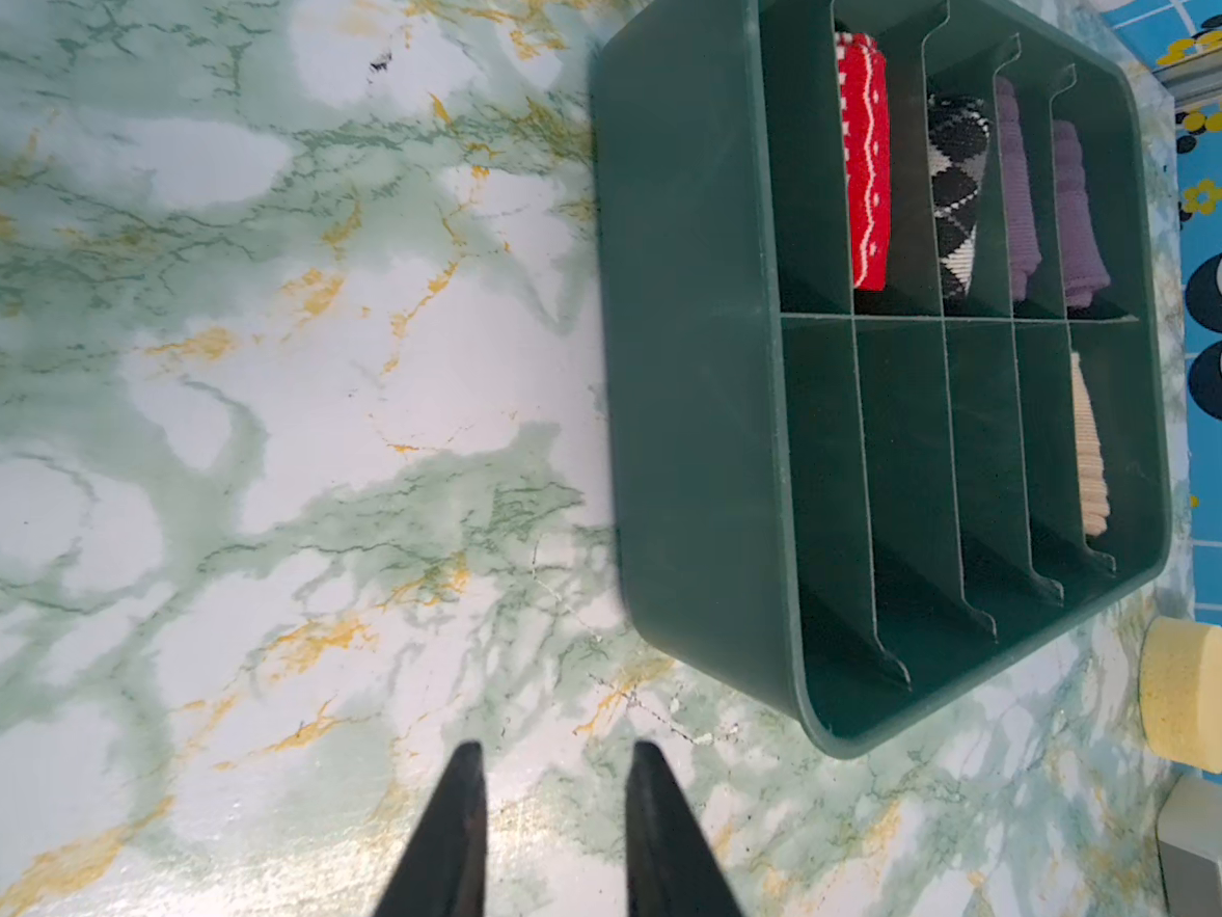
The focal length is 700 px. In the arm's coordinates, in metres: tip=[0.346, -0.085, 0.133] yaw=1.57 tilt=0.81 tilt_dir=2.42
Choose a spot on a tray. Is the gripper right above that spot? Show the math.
Tray: at (689, 340)
Going straight down, the gripper lands at: (293, 617)
Offset right in the picture ~ 0.101 m
Offset up in the picture ~ 0.074 m
Picture right, in the arm's axes = (cos(yaw), sin(yaw)) = (cos(1.57), sin(1.57)) = (0.001, 1.000)
Picture up, in the arm's axes = (-sin(yaw), cos(yaw)) = (-1.000, 0.001)
Move = offset right * picture right + offset up * picture up = 0.101 * (0.001, 1.000) + 0.074 * (-1.000, 0.001) = (-0.074, 0.101) m
New position = tip + move = (0.346, -0.085) + (-0.074, 0.101) = (0.272, 0.016) m
Length of the move = sqrt((-0.074)**2 + 0.101**2) = 0.125 m
Lined up (within 0.02 m)? 0.125 >= 0.02, so no
